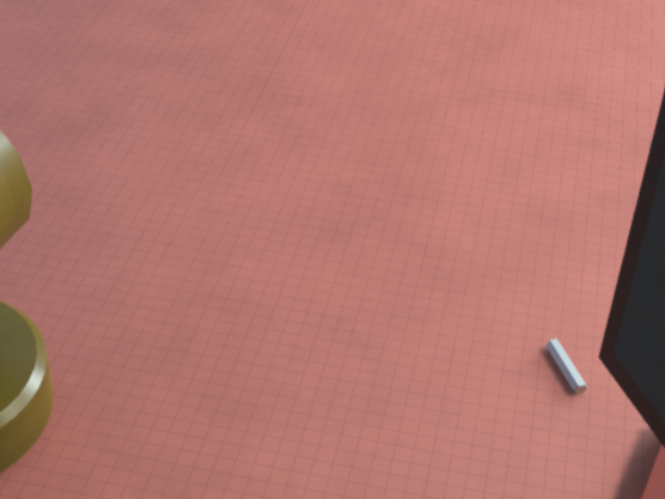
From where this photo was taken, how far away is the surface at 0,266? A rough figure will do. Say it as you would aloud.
Twenty-six inches.
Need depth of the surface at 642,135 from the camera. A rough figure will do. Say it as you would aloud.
Thirty-one inches.
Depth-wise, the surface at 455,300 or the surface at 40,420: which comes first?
The surface at 40,420.
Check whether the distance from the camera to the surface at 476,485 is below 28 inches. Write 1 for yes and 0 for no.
1
